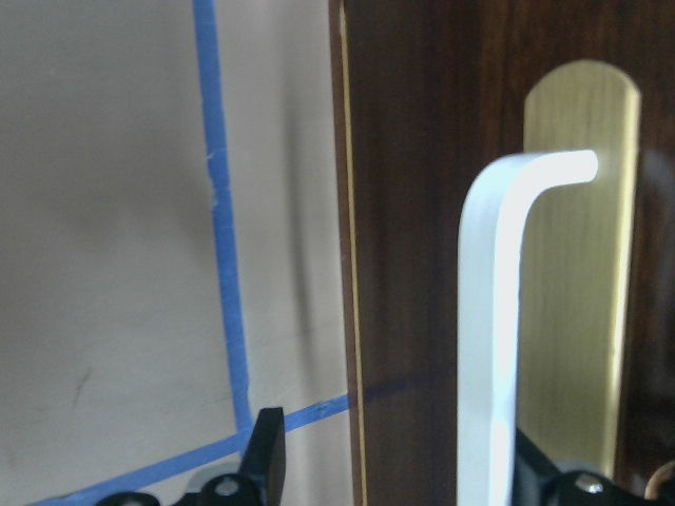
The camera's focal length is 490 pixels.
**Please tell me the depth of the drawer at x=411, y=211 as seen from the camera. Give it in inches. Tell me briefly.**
The drawer at x=411, y=211 sits 8.4 in from the camera.

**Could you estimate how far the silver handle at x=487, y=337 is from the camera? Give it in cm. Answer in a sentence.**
From the viewpoint of this photo, the silver handle at x=487, y=337 is 11.6 cm away.

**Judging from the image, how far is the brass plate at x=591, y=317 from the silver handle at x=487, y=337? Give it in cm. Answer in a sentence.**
The segment joining the brass plate at x=591, y=317 and the silver handle at x=487, y=337 has a length of 3.0 cm.

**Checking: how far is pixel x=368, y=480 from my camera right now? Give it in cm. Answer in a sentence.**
The estimated depth of pixel x=368, y=480 from the camera is 28.2 cm.

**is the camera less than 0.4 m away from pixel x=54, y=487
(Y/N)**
Y

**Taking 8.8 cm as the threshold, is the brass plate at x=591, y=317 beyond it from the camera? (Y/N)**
Y

